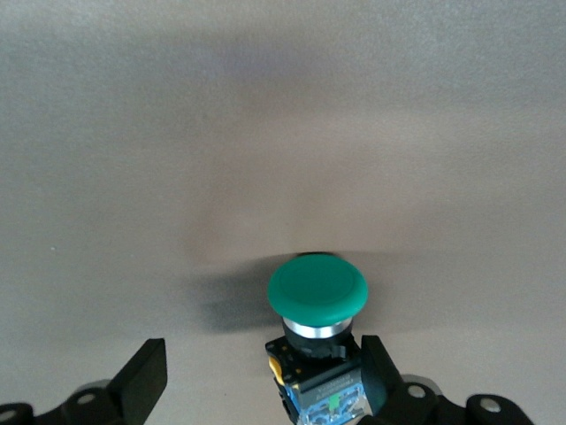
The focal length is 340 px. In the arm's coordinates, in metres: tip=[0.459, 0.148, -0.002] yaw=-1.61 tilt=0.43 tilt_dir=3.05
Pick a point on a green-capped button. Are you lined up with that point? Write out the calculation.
Green-capped button: at (317, 289)
Spot straight below the gripper: (265, 334)
Offset right in the picture ~ 0.023 m
Offset up in the picture ~ 0.049 m
Picture right, in the arm's axes = (cos(yaw), sin(yaw)) = (cos(-1.61), sin(-1.61)) = (-0.039, -0.999)
Picture up, in the arm's axes = (-sin(yaw), cos(yaw)) = (0.999, -0.039)
Move = offset right * picture right + offset up * picture up = 0.023 * (-0.039, -0.999) + 0.049 * (0.999, -0.039) = (0.048, -0.025) m
Goal = tip + move = (0.459, 0.148) + (0.048, -0.025) = (0.507, 0.123) m
Distance to move = sqrt(0.048**2 + (-0.025)**2) = 0.054 m
Lined up (within 0.02 m)? 0.054 >= 0.02, so no
